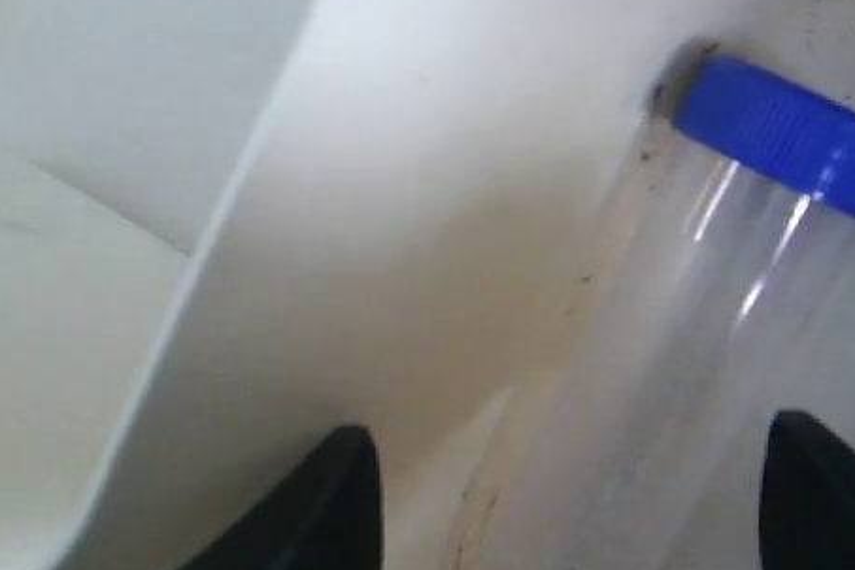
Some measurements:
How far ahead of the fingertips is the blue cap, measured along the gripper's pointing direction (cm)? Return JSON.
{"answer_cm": 2.9}
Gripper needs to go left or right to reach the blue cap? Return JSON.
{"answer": "right"}
